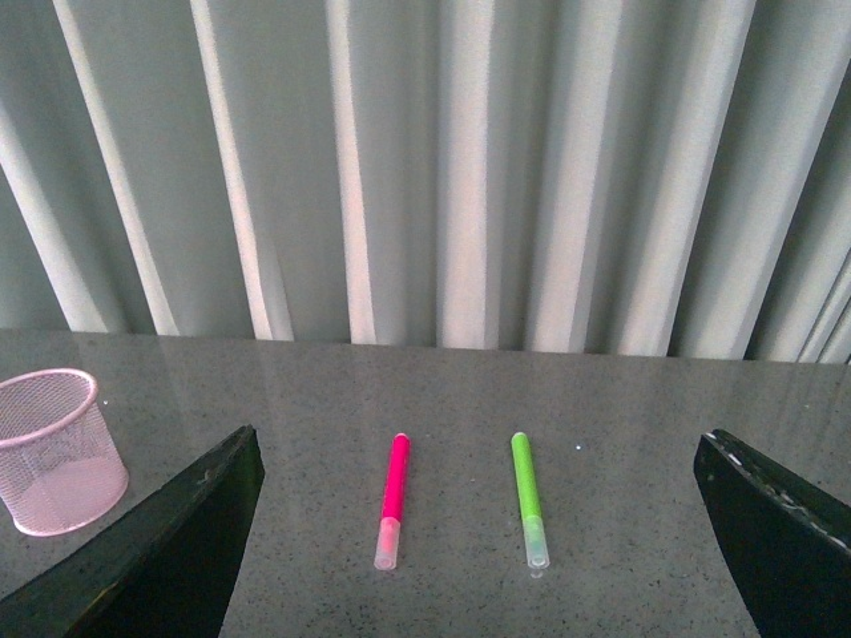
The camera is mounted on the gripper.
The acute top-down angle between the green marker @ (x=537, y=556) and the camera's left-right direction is 87°.
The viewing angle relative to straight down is 62°.
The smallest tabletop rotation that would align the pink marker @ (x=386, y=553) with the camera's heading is 3°.
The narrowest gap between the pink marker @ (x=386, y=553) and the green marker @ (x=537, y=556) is 9.2 cm.
